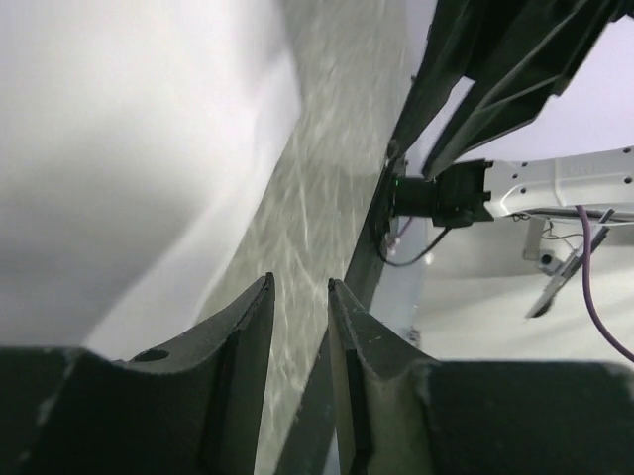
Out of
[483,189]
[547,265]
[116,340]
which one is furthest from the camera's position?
[547,265]

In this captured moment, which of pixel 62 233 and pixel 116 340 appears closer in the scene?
pixel 62 233

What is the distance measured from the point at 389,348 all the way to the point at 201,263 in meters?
0.158

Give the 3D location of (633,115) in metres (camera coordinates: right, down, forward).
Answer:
(0.559, -0.220, 0.675)

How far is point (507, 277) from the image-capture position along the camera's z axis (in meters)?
1.146

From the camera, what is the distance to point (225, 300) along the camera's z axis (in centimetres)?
24.1

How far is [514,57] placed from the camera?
0.152m

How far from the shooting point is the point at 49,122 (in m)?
0.136

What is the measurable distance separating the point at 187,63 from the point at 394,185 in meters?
0.420

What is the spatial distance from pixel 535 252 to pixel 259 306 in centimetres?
100.4

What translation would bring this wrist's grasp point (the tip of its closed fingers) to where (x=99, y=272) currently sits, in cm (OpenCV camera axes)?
(-8.3, -0.4, 1.0)

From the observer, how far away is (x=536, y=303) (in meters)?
1.074

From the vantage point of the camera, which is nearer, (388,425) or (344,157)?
(388,425)

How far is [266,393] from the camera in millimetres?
302

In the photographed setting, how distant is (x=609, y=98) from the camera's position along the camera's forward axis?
66.6 cm

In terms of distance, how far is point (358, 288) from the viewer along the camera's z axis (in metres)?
0.496

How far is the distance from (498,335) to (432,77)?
3.930 feet

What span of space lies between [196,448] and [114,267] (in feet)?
0.404

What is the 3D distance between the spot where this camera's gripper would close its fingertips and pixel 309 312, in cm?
22.2

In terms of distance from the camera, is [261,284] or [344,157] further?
[344,157]

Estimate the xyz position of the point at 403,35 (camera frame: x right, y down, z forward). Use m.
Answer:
(0.144, -0.335, 0.628)

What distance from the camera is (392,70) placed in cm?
57.8

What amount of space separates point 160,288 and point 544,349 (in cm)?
123.6

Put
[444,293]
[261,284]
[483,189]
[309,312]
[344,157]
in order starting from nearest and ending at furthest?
[261,284]
[309,312]
[344,157]
[483,189]
[444,293]

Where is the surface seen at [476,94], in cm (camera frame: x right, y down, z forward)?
(6.6, -6.0, 15.8)

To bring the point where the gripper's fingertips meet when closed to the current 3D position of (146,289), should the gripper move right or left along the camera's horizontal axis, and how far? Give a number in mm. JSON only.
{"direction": "left", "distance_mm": 74}

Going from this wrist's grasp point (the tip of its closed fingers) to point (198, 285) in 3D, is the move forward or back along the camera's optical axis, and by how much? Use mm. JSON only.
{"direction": "forward", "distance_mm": 68}
